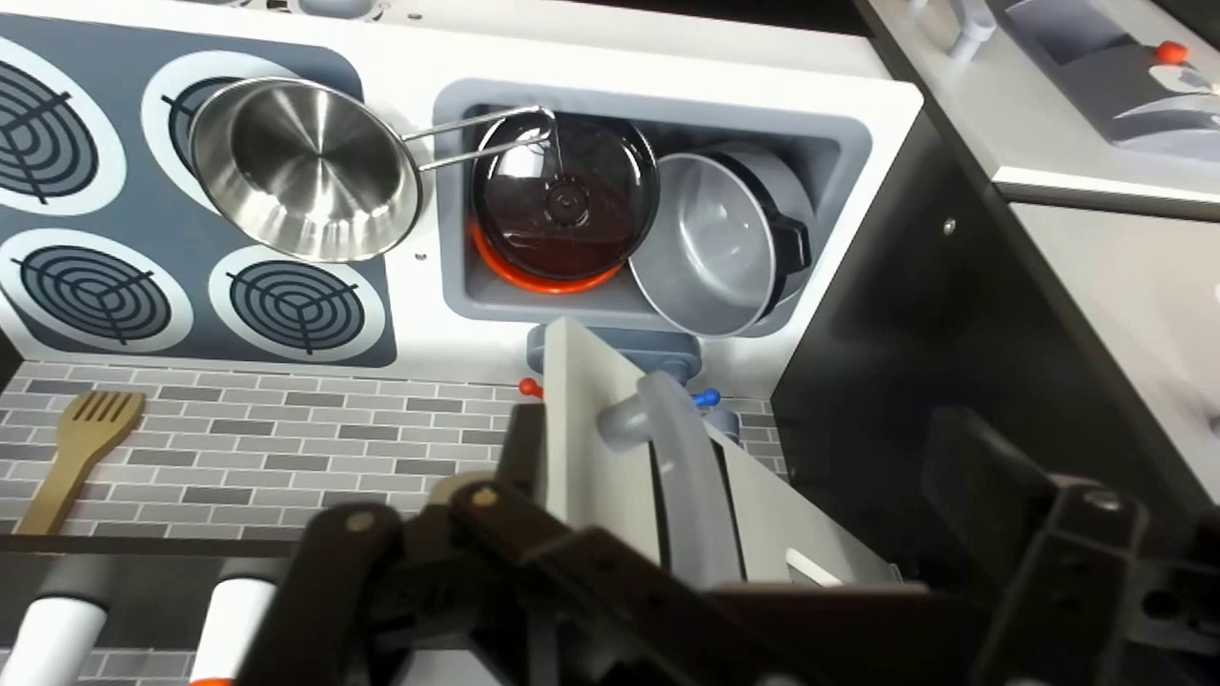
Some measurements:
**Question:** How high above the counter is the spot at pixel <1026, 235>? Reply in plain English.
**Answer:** It's 11.2 cm up.

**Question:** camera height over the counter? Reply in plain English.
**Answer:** The camera is at 36.4 cm.

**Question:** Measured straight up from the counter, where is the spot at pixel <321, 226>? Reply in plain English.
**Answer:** Its height is 2.2 cm.

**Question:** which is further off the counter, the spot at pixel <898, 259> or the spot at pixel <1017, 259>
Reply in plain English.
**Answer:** It's the spot at pixel <1017, 259>.

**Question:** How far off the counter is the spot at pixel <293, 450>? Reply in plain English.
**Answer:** Its height is 6.8 cm.

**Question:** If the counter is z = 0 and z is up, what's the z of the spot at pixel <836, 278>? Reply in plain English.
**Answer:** Its height is 0.0 cm.

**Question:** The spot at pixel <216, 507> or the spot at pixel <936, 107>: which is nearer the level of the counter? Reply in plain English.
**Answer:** The spot at pixel <936, 107> is lower.

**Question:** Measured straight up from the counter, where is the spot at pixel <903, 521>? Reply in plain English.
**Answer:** It's 17.6 cm up.

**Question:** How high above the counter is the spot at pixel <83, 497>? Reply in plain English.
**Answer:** It's 11.0 cm up.

